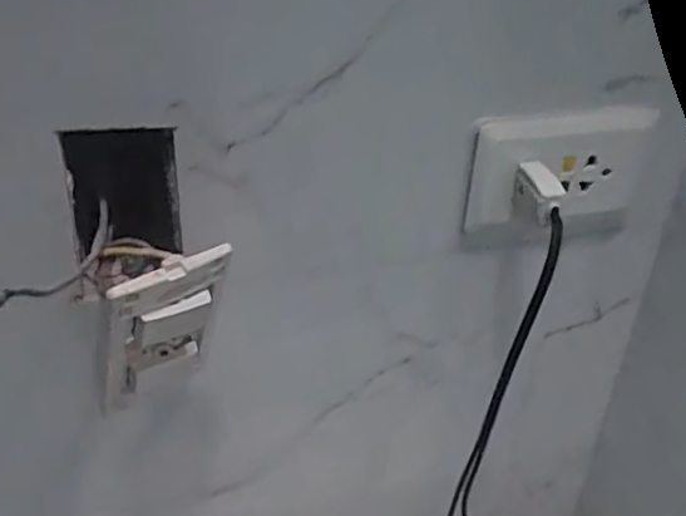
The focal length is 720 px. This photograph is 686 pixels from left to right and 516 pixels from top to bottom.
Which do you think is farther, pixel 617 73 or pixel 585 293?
pixel 585 293

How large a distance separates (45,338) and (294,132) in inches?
7.81

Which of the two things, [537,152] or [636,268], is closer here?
[537,152]

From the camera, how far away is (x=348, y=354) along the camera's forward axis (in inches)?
18.33

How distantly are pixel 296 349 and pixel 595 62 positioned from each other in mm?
237

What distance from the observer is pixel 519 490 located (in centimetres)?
60.5

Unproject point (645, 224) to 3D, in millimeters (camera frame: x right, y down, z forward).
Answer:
(197, -22, 470)

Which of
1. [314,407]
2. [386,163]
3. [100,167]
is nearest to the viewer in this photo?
[100,167]

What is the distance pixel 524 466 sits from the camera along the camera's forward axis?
0.59m

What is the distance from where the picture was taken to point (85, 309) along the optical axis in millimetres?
426

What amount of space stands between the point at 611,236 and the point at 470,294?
0.10m

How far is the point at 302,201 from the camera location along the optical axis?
1.322ft

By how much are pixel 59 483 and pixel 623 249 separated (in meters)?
0.42

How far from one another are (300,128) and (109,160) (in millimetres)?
97

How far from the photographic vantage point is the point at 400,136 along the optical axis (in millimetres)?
395

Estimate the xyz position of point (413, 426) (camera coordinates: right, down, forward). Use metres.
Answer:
(0.052, 0.125, 0.539)

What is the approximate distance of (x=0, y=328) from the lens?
41.7cm

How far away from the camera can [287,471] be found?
0.53m

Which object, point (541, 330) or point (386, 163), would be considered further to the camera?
point (541, 330)

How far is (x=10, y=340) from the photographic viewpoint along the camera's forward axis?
1.399 feet

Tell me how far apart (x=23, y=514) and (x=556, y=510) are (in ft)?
1.40

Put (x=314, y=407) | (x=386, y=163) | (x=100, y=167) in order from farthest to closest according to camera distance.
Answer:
(x=314, y=407), (x=386, y=163), (x=100, y=167)

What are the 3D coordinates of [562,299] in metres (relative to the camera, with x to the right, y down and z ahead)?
(0.148, 0.028, 0.487)
